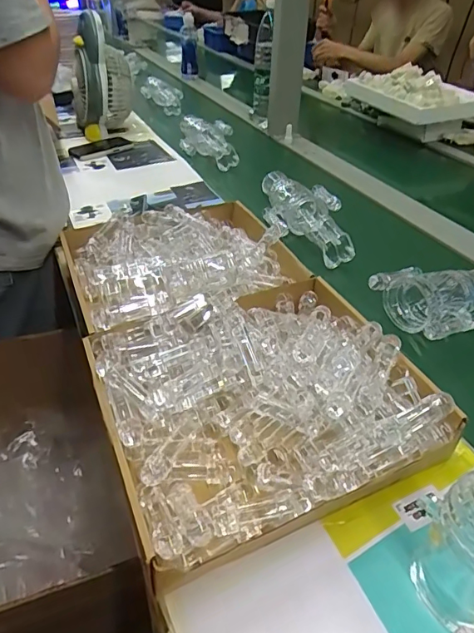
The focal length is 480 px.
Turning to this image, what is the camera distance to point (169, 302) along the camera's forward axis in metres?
0.578

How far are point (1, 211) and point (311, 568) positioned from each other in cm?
64.7

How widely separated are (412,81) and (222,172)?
65.1 centimetres

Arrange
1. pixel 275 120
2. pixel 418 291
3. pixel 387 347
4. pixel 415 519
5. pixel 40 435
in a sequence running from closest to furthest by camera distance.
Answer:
1. pixel 415 519
2. pixel 387 347
3. pixel 418 291
4. pixel 40 435
5. pixel 275 120

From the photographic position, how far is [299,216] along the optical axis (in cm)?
85.5

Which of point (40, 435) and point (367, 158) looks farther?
point (367, 158)

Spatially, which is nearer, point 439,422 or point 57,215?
point 439,422

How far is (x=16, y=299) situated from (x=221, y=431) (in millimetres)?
603

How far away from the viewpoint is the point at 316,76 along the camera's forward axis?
2042 millimetres

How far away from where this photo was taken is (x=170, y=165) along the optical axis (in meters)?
1.097

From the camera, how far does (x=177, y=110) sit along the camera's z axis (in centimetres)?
157.0

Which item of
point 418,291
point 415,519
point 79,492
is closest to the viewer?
point 415,519

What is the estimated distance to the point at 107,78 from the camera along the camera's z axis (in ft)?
3.863

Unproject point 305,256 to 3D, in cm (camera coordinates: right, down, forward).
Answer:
(12.8, -11.2, 87.6)

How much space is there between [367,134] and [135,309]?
1.232 metres

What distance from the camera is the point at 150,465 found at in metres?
0.439

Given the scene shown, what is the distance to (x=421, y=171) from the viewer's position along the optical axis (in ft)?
4.650

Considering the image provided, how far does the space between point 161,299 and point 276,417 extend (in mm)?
200

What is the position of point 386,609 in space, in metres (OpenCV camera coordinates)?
(0.117, 0.228, 0.386)

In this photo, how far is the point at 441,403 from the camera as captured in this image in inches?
17.93

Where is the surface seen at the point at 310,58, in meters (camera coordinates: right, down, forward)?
(0.322, -1.127, 2.003)

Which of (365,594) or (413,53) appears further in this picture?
(413,53)

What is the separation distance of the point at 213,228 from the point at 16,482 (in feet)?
1.800
